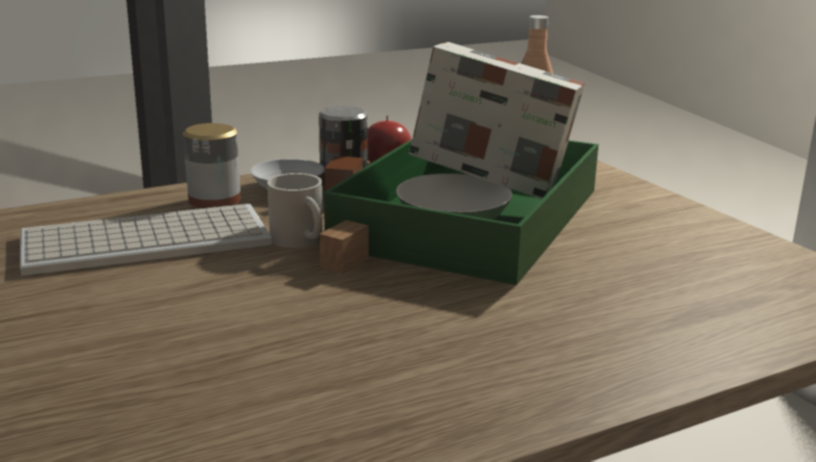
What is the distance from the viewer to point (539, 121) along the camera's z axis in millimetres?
1244

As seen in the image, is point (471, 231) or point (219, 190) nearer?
point (471, 231)

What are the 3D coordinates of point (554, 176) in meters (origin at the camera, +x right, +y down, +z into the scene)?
(0.203, -0.075, 1.289)

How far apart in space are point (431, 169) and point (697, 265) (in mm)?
476

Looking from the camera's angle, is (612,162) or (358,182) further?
(612,162)

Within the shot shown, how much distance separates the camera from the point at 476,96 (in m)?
1.267

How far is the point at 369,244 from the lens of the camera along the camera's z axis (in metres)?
1.174

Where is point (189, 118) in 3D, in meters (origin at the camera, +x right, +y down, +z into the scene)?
(-0.782, -0.401, 3.334)

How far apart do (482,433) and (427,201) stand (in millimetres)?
550

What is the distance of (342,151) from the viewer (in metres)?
1.401

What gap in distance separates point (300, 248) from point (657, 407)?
20.38 inches

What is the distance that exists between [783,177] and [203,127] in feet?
10.611

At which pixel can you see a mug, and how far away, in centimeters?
[294, 210], 118.0 centimeters

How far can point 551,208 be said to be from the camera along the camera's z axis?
1.200 m

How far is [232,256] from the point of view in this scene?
1.171m

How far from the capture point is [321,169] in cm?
141.2

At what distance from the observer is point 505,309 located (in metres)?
1.046

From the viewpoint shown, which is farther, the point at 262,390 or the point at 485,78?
the point at 485,78
